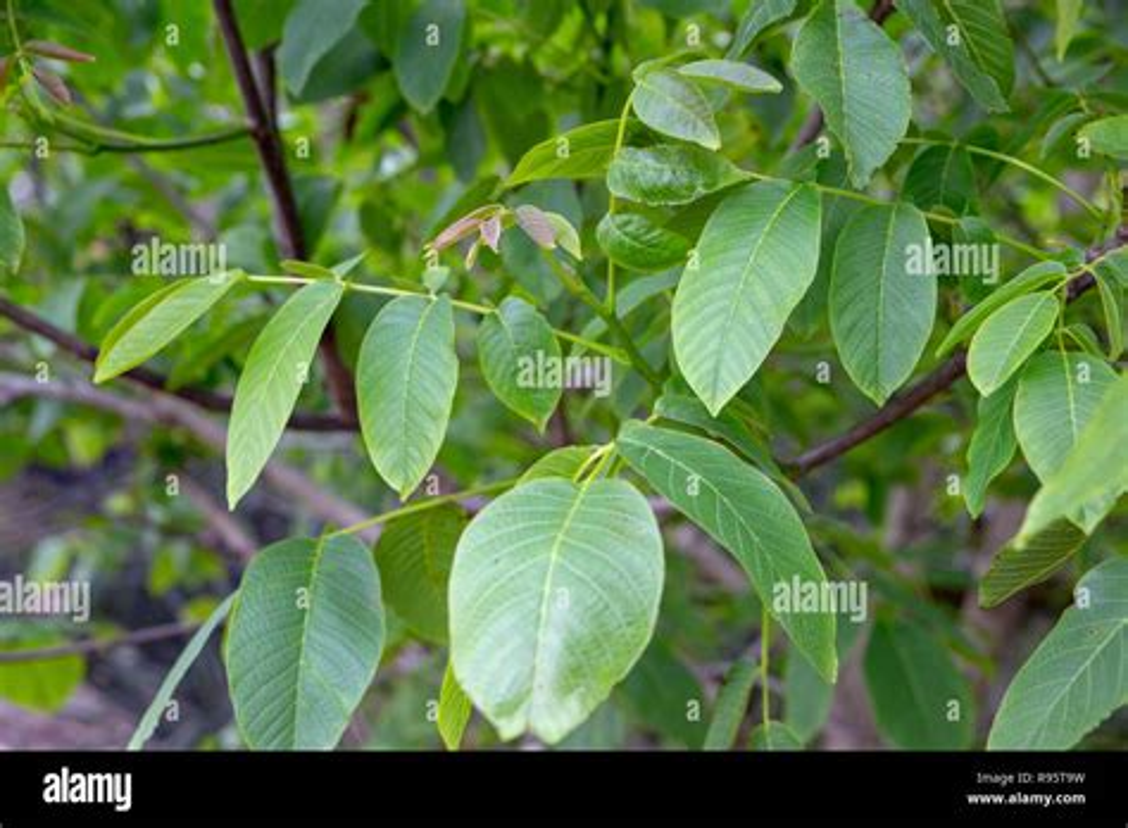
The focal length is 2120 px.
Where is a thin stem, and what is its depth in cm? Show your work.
Pixel: (458, 305)
Endpoints: (248, 277), (629, 362)
Apparent size = √((629 − 248)² + (362 − 277)²) = 390 px
Physical size ≈ 17.4 cm
Distance = focal length × physical size ÷ apparent size = 2120 × 17.4 ÷ 390 = 94.6 cm
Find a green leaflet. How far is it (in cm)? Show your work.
Pixel: (553, 603)
Endpoints: (503, 738), (600, 481)
Apparent size = √((600 − 503)² + (738 − 481)²) = 275 px
Physical size ≈ 10.3 cm
Distance = focal length × physical size ÷ apparent size = 2120 × 10.3 ÷ 275 = 79.4 cm
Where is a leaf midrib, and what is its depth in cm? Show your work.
Pixel: (743, 281)
Endpoints: (712, 396), (793, 186)
Apparent size = √((793 − 712)² + (396 − 186)²) = 225 px
Physical size ≈ 9.5 cm
Distance = focal length × physical size ÷ apparent size = 2120 × 9.5 ÷ 225 = 89.5 cm
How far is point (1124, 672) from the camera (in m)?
0.86
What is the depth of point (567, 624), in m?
0.78
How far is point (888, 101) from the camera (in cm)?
91.7
